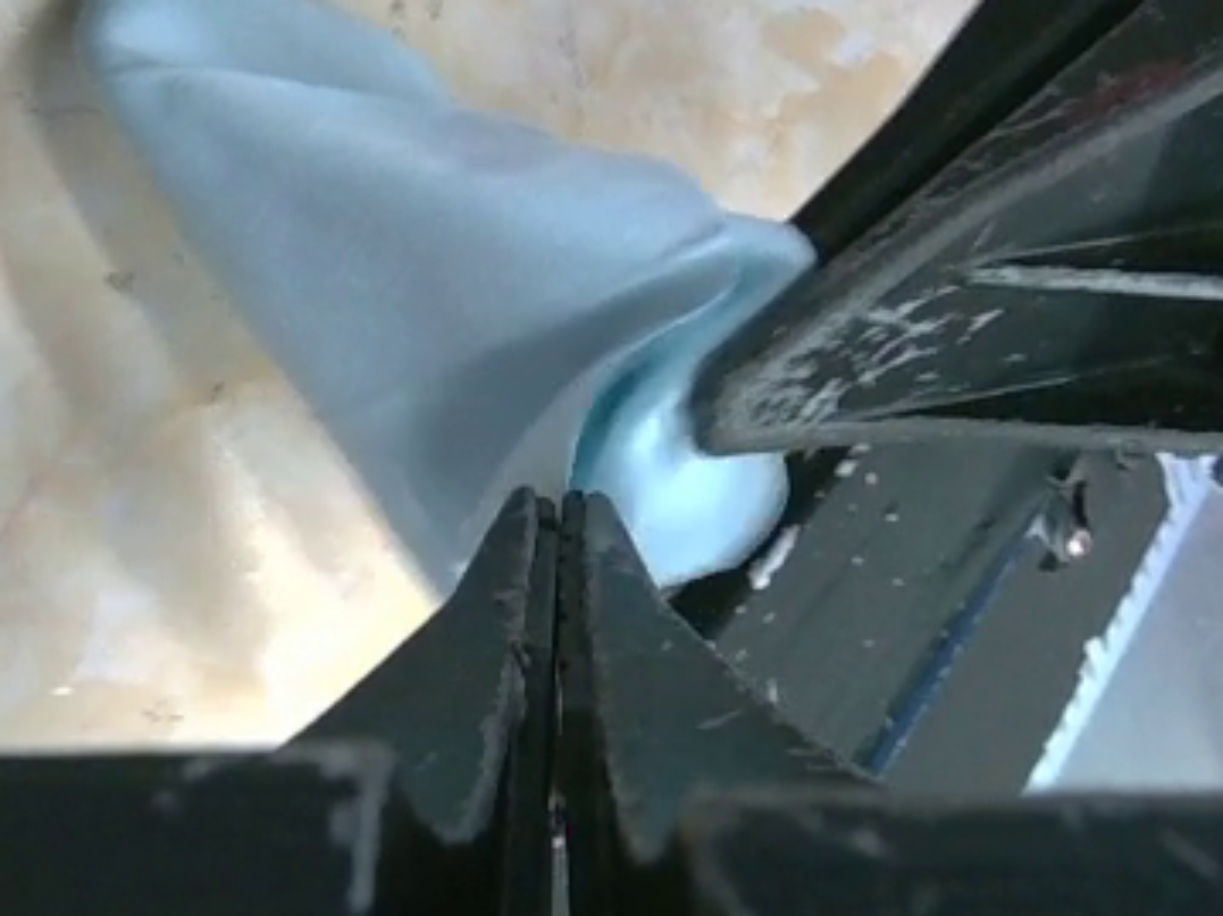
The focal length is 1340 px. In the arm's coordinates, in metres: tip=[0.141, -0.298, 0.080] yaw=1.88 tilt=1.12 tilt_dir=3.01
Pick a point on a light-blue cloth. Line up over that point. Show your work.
Light-blue cloth: at (495, 301)
Going straight down, the gripper lands at: (260, 510)
Gap right in the image ≈ -0.005 m (as if seen from straight overhead; perspective puts the point's pixel right of the landing spot)
Gap up in the image ≈ 0.026 m
Image right, in the arm's axes = (cos(yaw), sin(yaw)) = (cos(1.88), sin(1.88)) = (-0.304, 0.953)
Image up, in the arm's axes = (-sin(yaw), cos(yaw)) = (-0.953, -0.304)
Move = gap right × image right + gap up × image up = -0.005 × (-0.304, 0.953) + 0.026 × (-0.953, -0.304) = (-0.023, -0.013) m
New position = tip + move = (0.141, -0.298) + (-0.023, -0.013) = (0.118, -0.311) m
Length of the move = √((-0.023)² + (-0.013)²) = 0.026 m
Already lined up (within 0.02 m)? 0.026 ≥ 0.02, so no
